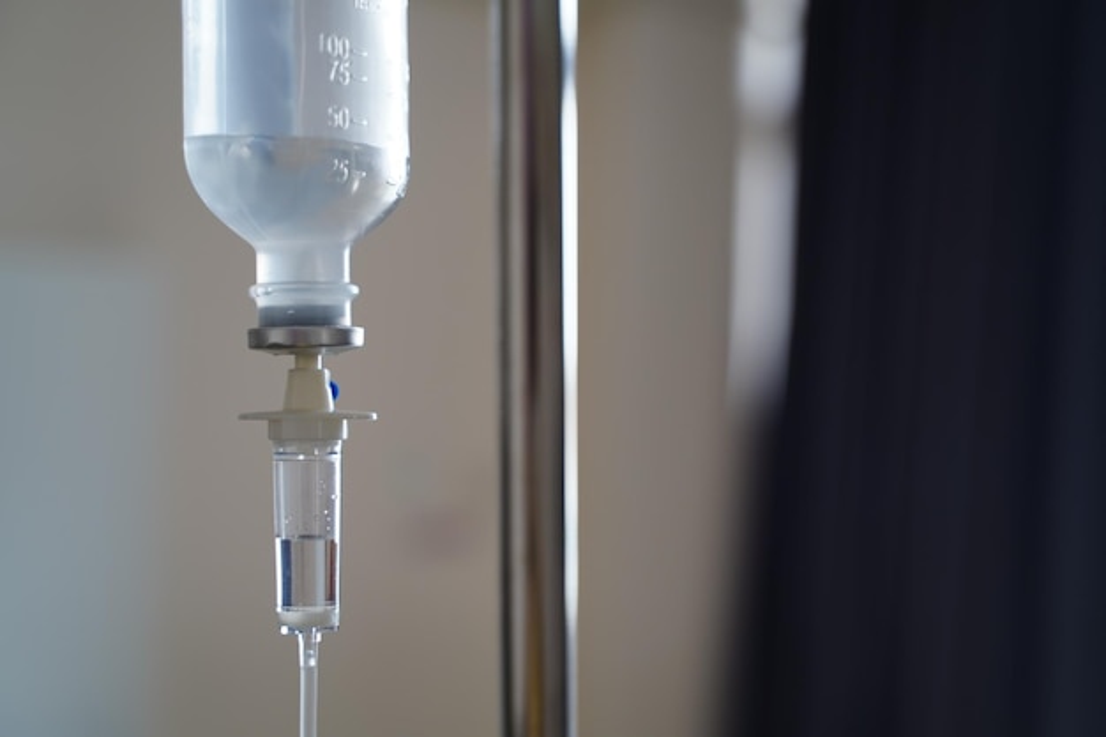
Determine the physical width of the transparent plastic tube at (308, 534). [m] 0.017 meters
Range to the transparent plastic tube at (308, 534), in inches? 19.3 inches
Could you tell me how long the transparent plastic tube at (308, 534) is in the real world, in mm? 50 millimeters
